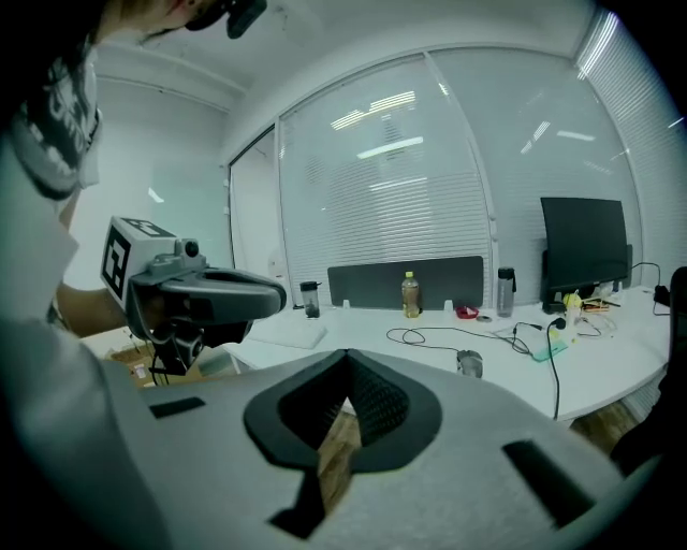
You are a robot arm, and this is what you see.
Input: For my depth test, please say which of the surface at (271, 251) and the surface at (436, 138) is the farther object.
[a] the surface at (436, 138) [b] the surface at (271, 251)
Output: [b] the surface at (271, 251)
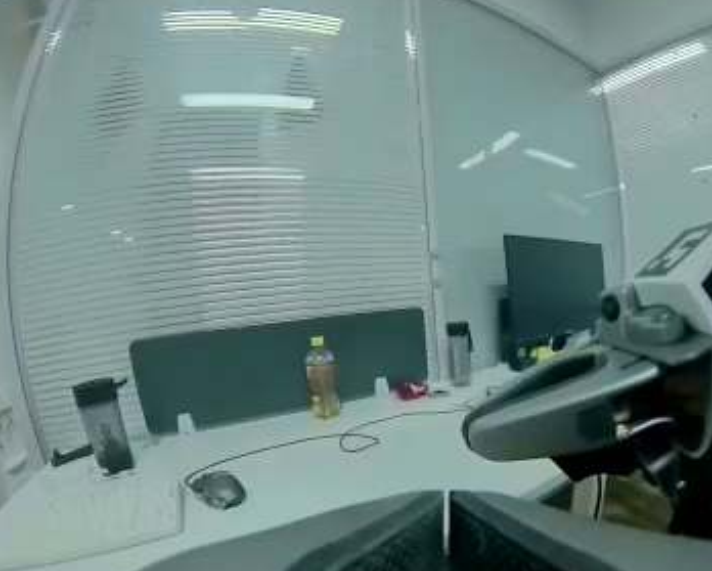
Input: For my depth test, please say which of the surface at (584, 197) and the surface at (172, 277) is the farther object.
[a] the surface at (172, 277) [b] the surface at (584, 197)
Output: [b] the surface at (584, 197)
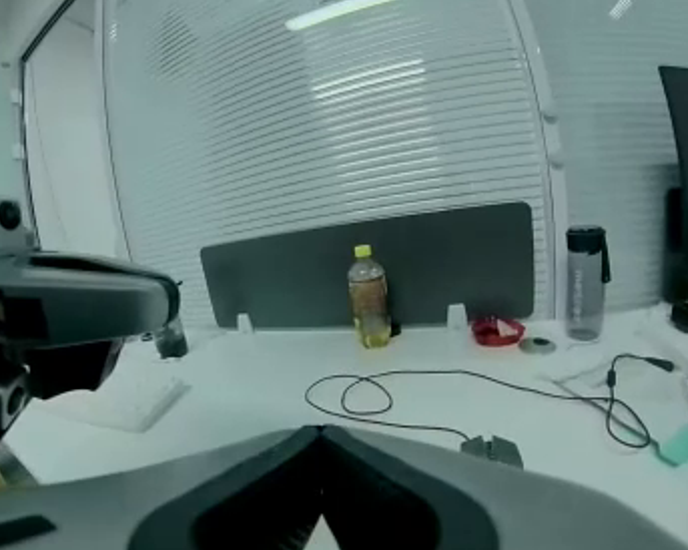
Input: For my depth test, please say which of the surface at (572, 155) and the surface at (175, 448) is the farther object.
[a] the surface at (175, 448) [b] the surface at (572, 155)
Output: [b] the surface at (572, 155)
